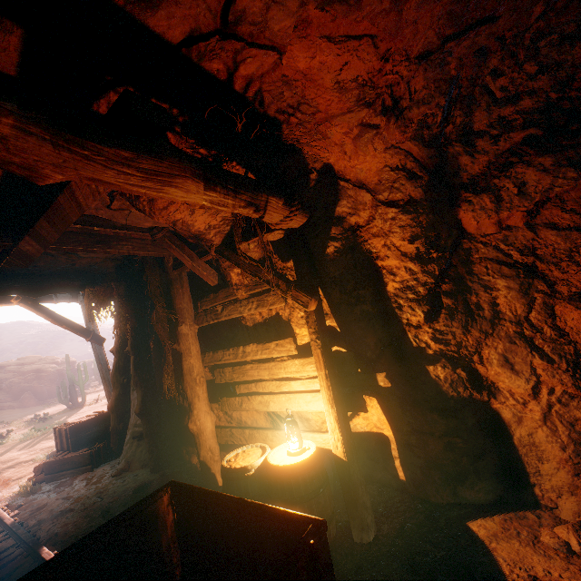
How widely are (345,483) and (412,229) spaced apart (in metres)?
2.98

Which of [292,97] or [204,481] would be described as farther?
[204,481]

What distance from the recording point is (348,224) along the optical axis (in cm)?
356

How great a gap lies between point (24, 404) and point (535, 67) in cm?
3740

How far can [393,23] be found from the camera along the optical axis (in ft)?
6.49

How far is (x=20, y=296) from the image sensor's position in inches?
267

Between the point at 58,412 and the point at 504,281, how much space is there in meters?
26.6

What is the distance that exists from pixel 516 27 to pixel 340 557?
5.27 m

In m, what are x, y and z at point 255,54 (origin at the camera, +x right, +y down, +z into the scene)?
(-0.25, -1.68, 2.06)

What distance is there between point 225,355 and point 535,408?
160 inches

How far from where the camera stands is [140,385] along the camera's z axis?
614 centimetres

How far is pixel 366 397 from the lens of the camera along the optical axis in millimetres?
4047

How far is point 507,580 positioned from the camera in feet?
8.27

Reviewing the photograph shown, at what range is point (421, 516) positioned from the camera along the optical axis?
3457 millimetres

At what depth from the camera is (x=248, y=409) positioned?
4.63 metres

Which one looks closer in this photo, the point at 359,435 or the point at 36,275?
the point at 359,435

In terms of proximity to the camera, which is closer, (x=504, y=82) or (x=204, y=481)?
(x=504, y=82)

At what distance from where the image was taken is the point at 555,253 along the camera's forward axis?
2.67 meters

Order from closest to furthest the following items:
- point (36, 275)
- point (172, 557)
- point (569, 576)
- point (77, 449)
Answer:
1. point (172, 557)
2. point (569, 576)
3. point (36, 275)
4. point (77, 449)

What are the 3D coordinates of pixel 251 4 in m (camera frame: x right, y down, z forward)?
(-0.23, -1.73, 1.75)

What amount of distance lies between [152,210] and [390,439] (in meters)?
4.34

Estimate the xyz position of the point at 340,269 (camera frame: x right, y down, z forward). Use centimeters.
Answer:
(62, -26, 358)

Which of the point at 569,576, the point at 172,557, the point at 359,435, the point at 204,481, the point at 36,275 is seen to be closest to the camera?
the point at 172,557
